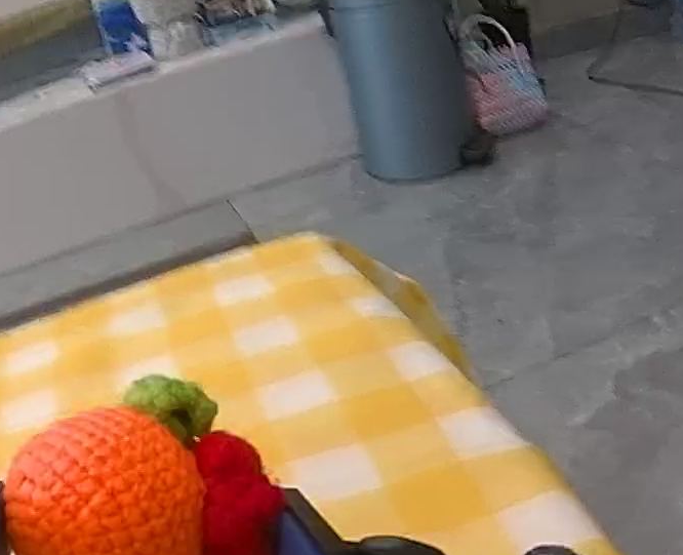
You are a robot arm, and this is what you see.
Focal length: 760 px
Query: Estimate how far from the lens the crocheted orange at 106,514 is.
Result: 10.1 centimeters
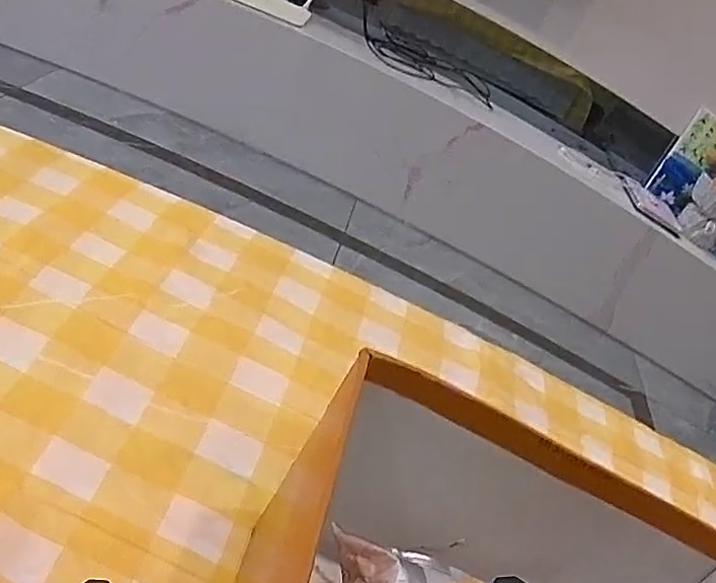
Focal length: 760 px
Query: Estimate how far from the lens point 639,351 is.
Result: 173.6 centimeters
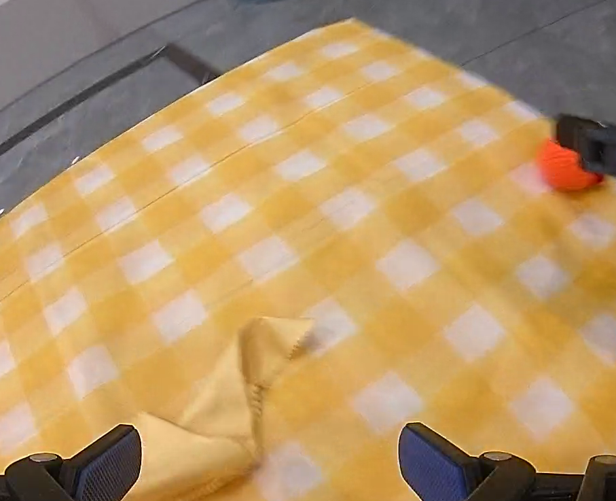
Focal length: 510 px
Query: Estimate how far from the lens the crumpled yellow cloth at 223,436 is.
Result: 22.5 centimeters
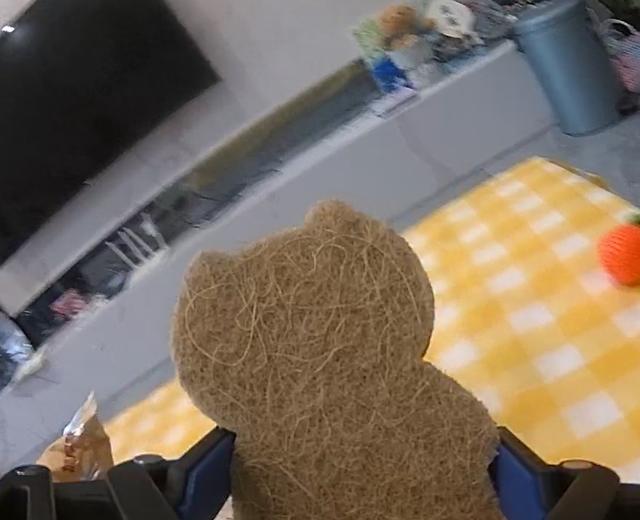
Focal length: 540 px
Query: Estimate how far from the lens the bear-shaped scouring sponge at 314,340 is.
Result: 11.3 centimeters
